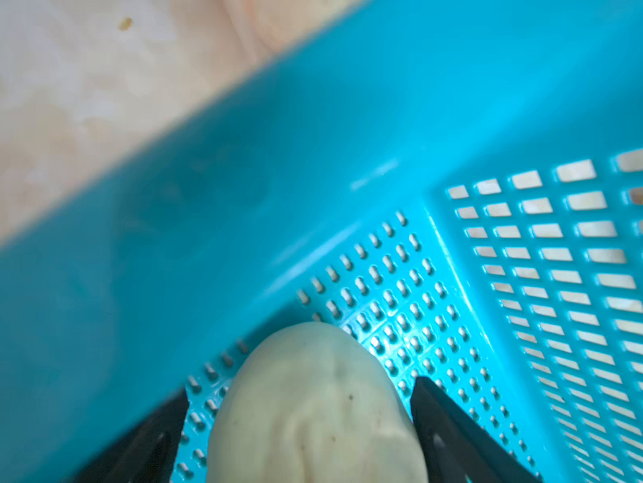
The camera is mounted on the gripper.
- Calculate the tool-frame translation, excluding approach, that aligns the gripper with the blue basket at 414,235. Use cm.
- Right 6.0 centimeters, up 2.4 centimeters.
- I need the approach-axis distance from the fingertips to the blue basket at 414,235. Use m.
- Approximately 0.064 meters.
